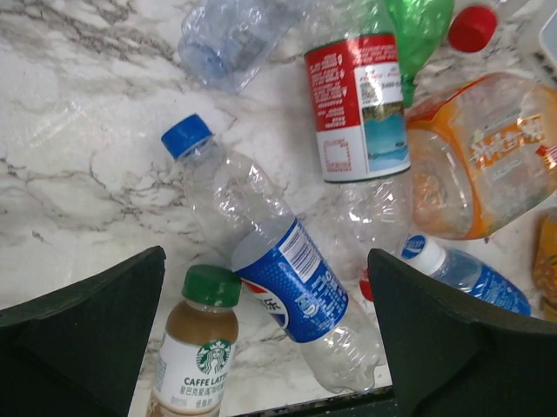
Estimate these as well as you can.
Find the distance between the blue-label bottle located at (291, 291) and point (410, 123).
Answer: A straight line from the blue-label bottle located at (291, 291) to point (410, 123) would be 15.3 cm long.
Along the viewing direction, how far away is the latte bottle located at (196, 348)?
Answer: Measured from the camera, the latte bottle located at (196, 348) is 22.2 cm away.
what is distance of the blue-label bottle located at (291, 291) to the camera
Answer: Along the camera's viewing axis, the blue-label bottle located at (291, 291) is 22.6 cm out.
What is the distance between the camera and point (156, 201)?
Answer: The camera sees point (156, 201) at a depth of 25.3 cm.
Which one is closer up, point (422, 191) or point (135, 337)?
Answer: Measured from the camera, the closer of point (422, 191) and point (135, 337) is point (135, 337).
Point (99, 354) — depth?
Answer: The z-distance from the camera to point (99, 354) is 9.6 cm.
